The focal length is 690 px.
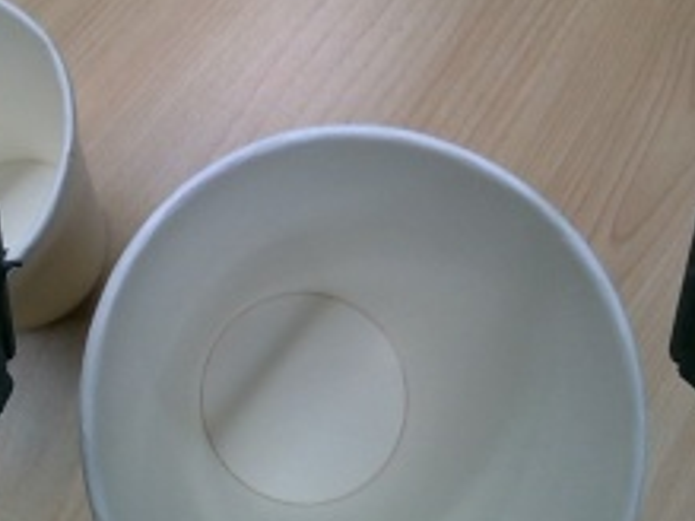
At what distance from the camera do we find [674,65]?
25.2 centimetres

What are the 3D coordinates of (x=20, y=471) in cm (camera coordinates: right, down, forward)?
(-9.5, 6.2, 19.5)

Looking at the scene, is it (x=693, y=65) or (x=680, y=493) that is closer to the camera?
(x=680, y=493)

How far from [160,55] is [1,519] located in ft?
0.499

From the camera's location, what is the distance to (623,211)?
0.239 meters

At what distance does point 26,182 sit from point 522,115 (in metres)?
0.166

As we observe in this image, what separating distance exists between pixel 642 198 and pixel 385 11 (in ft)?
0.353

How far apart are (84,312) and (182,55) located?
0.092 metres

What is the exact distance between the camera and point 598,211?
9.34 inches

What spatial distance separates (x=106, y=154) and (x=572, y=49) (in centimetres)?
16.5

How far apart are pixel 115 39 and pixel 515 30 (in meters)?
0.140

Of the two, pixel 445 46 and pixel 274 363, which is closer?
pixel 274 363

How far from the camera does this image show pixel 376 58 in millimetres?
237

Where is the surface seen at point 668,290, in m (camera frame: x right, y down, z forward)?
(0.102, 0.009, 0.235)

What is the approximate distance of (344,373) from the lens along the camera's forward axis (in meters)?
0.214

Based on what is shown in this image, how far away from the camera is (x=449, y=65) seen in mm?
240

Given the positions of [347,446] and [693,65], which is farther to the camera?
[693,65]

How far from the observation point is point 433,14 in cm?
24.3

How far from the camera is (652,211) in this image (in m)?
0.240

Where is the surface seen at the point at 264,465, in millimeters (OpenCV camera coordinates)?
(-25, 60, 205)

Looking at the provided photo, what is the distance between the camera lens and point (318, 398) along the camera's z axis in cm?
21.1
